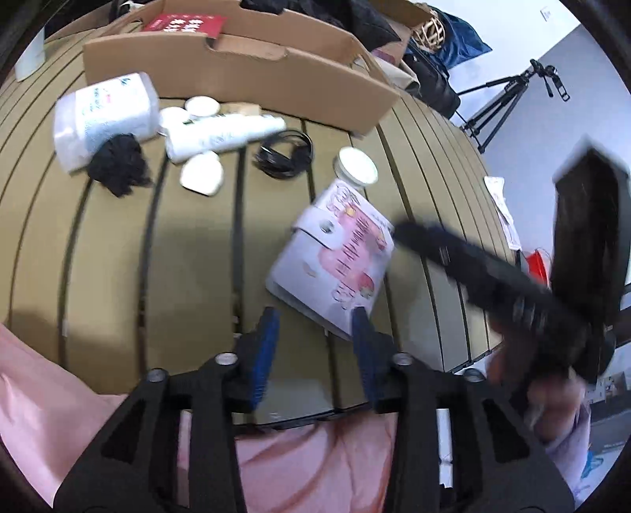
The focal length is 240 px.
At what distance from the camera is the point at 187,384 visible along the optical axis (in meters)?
0.07

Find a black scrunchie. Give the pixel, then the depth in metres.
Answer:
(118, 166), 0.111 metres

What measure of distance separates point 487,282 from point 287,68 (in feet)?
0.69

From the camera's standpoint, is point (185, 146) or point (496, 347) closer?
point (185, 146)

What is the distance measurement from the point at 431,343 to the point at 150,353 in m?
0.22

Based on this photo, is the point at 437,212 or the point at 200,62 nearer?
the point at 200,62

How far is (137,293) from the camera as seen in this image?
0.11m

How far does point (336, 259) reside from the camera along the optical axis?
0.16m

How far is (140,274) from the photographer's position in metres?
0.12

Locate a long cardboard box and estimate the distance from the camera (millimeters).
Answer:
(236,75), 162 millimeters

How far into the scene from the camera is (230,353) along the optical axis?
80 millimetres

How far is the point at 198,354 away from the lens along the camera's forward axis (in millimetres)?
117

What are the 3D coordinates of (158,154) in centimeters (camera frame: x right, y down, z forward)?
(-11.7, -7.3, 14.6)

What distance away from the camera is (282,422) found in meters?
0.12

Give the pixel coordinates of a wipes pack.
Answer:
(103,117)

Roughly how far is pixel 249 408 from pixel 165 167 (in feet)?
0.54

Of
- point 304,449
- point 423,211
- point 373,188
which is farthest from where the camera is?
point 423,211

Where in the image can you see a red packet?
(183, 21)

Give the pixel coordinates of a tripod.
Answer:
[516,88]

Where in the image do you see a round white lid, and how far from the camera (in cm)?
(357, 169), 20.8 cm

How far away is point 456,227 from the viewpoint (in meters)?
0.29

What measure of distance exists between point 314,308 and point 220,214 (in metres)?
0.09

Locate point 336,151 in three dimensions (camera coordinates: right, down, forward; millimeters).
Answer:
(23, -100, 230)
